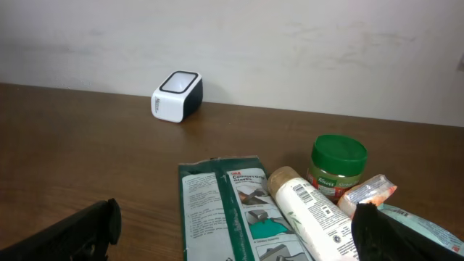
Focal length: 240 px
Prompt: If I want to set a napkin beside the ribbed green lid on the side away from the white barcode scanner, which side of the ribbed green lid is that in the image, left or right?
(A) left (B) right
Response: B

Prompt: From the camera's view, the ribbed green lid is on which side of the white barcode scanner: right or left?
(A) right (B) left
Response: A

Prompt: If the camera focused exactly on the ribbed green lid, would the white barcode scanner be blurred because it lies behind the focus or in front of the focus?
(A) behind the focus (B) in front of the focus
Response: A

Prompt: With the white barcode scanner in the right hand and the ribbed green lid in the left, each pinched across its width, which hand has the larger gap between its fingers, left arm or right arm?
(A) left arm (B) right arm
Response: B

Prompt: Suppose a depth sensor's output is colored so far things are bright and near things are dark. Which of the white barcode scanner or the ribbed green lid shows up brighter?
(A) the white barcode scanner (B) the ribbed green lid
Response: A

